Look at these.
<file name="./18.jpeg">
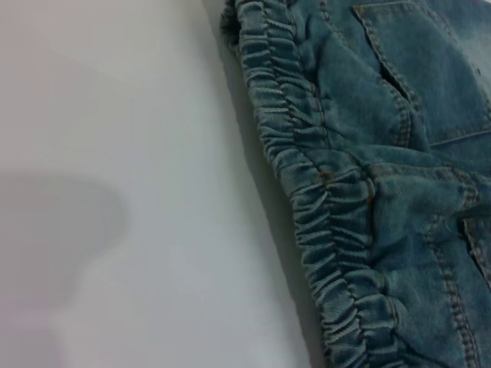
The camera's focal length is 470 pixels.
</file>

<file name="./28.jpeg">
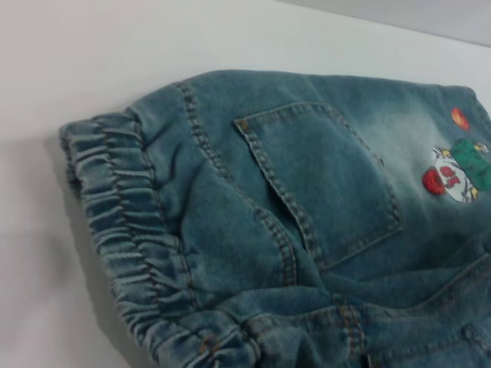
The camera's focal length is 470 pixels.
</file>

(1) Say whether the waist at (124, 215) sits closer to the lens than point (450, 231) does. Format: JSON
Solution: {"result": true}
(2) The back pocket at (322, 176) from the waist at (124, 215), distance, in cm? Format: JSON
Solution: {"result_cm": 15.4}
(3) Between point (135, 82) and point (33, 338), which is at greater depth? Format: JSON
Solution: {"result": "point (135, 82)"}
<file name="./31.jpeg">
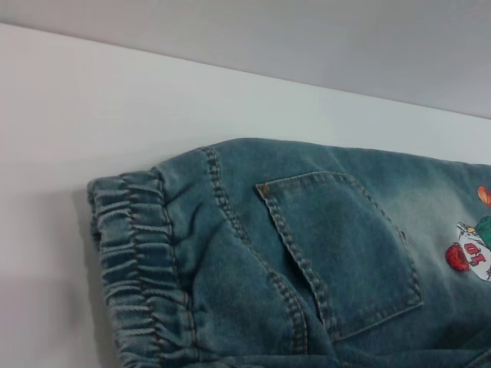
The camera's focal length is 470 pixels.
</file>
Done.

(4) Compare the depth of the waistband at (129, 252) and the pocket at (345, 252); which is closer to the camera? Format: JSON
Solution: {"result": "waistband"}
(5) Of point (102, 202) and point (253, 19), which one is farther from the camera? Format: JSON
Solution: {"result": "point (253, 19)"}
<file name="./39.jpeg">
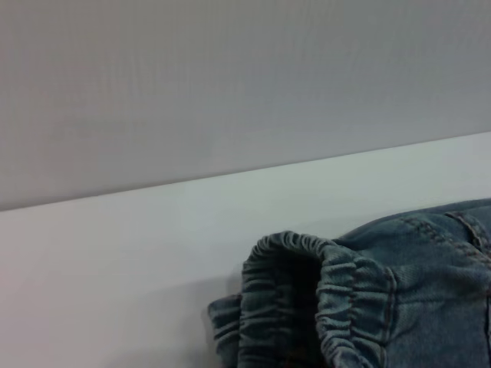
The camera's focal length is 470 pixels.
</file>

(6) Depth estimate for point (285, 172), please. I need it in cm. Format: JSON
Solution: {"result_cm": 36.1}
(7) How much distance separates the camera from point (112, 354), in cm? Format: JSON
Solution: {"result_cm": 25.3}
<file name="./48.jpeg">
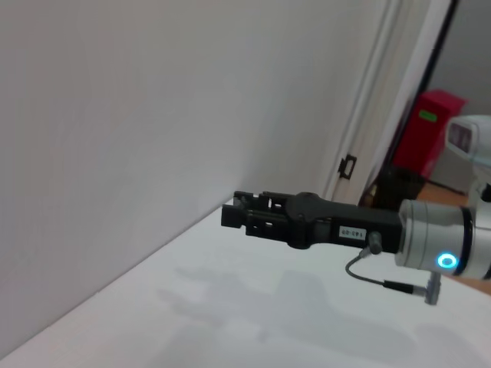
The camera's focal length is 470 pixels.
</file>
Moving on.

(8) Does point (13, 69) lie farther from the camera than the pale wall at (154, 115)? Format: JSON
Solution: {"result": false}
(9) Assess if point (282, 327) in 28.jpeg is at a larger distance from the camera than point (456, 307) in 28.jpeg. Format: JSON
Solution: {"result": false}
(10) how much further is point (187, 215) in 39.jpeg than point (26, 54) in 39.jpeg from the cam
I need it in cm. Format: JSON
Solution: {"result_cm": 8.0}
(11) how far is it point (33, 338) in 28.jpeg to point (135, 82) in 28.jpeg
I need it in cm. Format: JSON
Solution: {"result_cm": 17.3}
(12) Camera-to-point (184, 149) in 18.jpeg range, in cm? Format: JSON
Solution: {"result_cm": 25.2}
